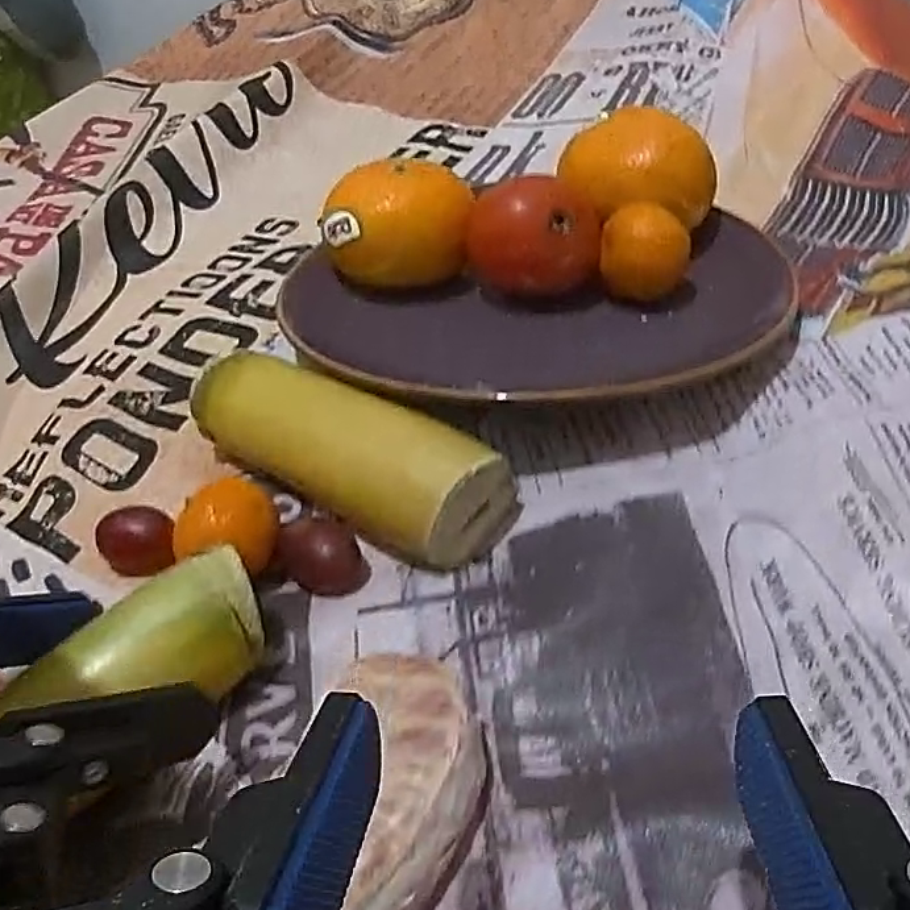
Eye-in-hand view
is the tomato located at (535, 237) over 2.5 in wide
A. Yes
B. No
B. No

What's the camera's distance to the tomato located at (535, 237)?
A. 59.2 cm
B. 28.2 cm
B. 28.2 cm

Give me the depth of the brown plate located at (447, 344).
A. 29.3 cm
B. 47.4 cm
A. 29.3 cm

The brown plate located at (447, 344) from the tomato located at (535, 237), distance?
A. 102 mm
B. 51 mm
B. 51 mm

